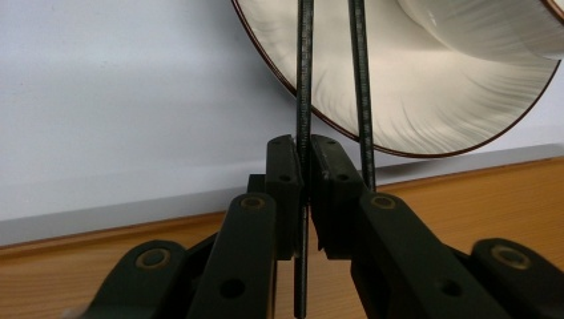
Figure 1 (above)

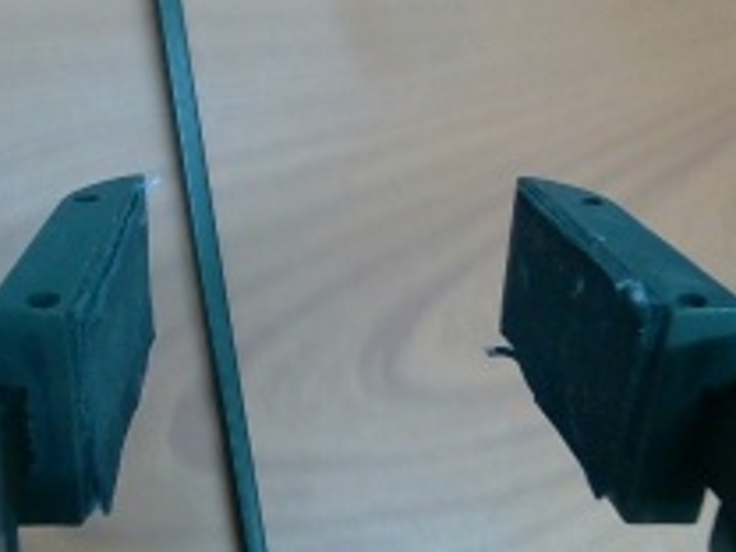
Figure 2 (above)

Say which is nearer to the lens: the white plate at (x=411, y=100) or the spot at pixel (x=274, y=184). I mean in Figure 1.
The spot at pixel (x=274, y=184).
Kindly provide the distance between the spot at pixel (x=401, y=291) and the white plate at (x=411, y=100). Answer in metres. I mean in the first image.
0.115 metres.
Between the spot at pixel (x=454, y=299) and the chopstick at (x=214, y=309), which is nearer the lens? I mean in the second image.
The chopstick at (x=214, y=309).
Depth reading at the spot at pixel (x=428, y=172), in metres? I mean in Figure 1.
0.160 metres.
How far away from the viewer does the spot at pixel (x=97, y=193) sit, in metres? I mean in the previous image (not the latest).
0.113 metres.
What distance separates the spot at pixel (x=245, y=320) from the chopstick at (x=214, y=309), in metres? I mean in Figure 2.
0.008 metres.
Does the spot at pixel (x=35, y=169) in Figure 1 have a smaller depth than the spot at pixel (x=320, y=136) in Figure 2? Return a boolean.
True
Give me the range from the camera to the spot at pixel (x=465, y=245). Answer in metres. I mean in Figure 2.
0.197 metres.
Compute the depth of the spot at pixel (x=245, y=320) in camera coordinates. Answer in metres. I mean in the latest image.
0.168 metres.
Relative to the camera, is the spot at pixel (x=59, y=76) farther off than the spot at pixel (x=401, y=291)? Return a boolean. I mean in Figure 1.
True
